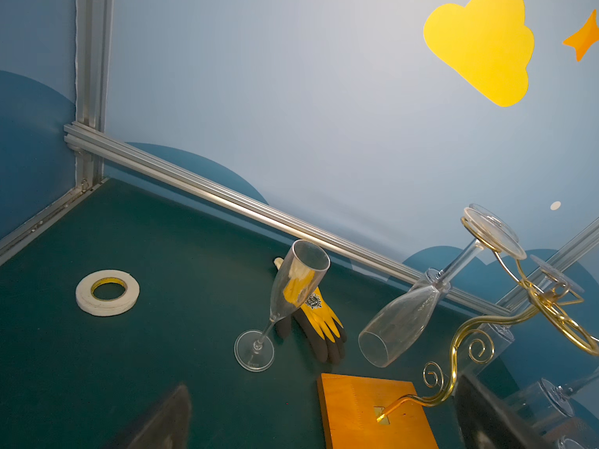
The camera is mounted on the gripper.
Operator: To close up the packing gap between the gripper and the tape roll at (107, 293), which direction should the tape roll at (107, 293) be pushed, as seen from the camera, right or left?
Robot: Right
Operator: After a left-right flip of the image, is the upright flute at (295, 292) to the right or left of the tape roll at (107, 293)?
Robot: Left
